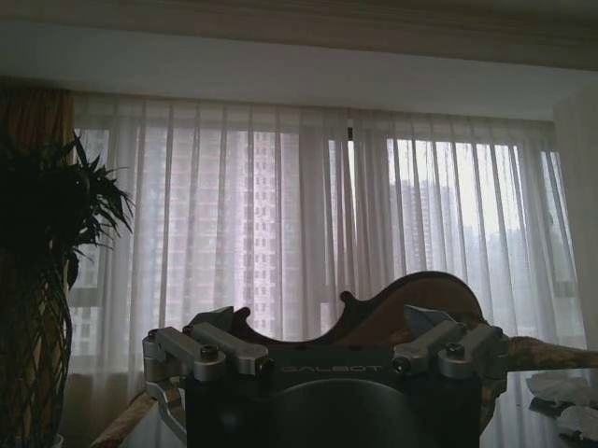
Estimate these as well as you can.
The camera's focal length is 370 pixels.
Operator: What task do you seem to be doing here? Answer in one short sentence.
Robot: I seem to be clearing crumpled wads off a table.
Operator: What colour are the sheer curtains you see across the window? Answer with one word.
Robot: White
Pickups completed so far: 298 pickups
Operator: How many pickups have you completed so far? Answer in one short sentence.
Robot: I have completed 298 pickups so far.
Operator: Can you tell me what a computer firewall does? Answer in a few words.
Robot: Blocks unwanted network traffic
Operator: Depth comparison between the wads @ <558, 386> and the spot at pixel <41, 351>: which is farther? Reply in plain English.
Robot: Comparing the spot at pixel <41, 351> and the wads @ <558, 386>, the more distant object is the spot at pixel <41, 351>.
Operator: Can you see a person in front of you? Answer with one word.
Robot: No
